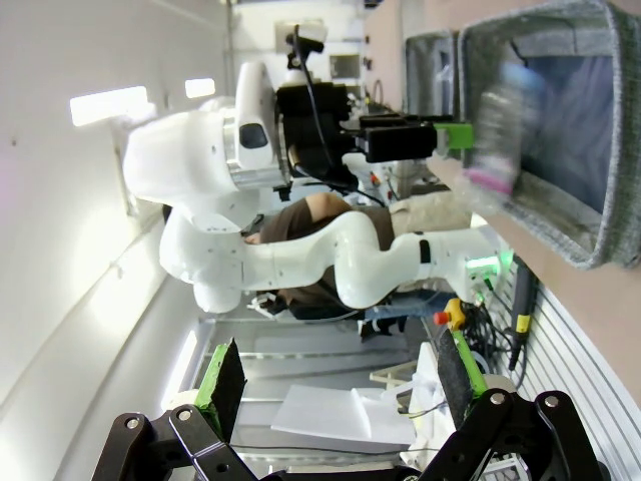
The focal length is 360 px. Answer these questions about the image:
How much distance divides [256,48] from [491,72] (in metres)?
5.898

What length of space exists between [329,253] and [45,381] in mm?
1717

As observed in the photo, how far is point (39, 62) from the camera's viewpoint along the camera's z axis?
4.598 ft

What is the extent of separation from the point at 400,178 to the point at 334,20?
4.819m

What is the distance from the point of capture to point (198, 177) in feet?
1.092

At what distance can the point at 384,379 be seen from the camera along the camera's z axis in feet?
7.862

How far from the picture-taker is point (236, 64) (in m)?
5.408

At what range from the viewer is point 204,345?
151.14 inches

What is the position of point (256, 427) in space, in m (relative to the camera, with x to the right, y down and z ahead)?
(-0.560, 1.610, 3.050)

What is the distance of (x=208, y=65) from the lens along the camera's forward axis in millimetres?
4347

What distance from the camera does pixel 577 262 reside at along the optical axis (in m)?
0.250

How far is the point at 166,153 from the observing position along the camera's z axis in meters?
0.323

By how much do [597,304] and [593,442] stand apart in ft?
1.065

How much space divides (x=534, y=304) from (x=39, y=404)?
2.118 m

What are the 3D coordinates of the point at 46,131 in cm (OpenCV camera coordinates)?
(-150.7, -65.8, 155.6)

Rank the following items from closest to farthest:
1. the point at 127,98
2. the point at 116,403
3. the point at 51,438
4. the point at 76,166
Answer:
the point at 51,438 → the point at 76,166 → the point at 116,403 → the point at 127,98

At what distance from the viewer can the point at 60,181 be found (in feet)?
5.619

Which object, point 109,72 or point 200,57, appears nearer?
point 109,72

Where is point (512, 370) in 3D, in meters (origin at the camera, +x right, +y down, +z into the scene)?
(0.426, 0.263, 0.699)

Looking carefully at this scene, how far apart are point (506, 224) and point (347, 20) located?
5.990 metres

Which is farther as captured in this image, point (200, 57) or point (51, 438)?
point (200, 57)

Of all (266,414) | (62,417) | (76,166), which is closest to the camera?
(62,417)

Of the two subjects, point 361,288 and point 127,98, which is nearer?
point 361,288
